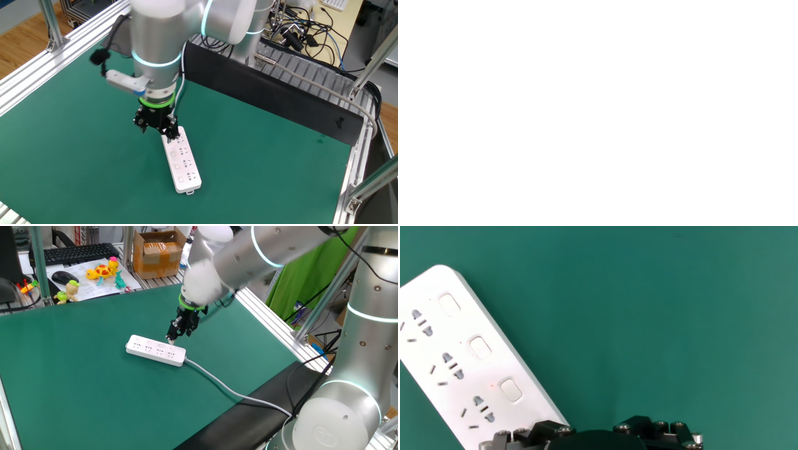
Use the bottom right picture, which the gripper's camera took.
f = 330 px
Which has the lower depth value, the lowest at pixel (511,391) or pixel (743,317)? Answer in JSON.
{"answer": "lowest at pixel (511,391)"}
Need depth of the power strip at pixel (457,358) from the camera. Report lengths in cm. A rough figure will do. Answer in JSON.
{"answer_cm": 26}
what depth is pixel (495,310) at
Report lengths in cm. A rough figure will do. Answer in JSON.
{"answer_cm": 29}
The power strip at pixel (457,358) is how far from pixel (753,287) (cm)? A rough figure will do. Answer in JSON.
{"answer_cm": 27}
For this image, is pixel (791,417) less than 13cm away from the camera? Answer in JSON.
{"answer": false}
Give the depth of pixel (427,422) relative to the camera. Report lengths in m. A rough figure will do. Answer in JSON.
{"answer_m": 0.29}
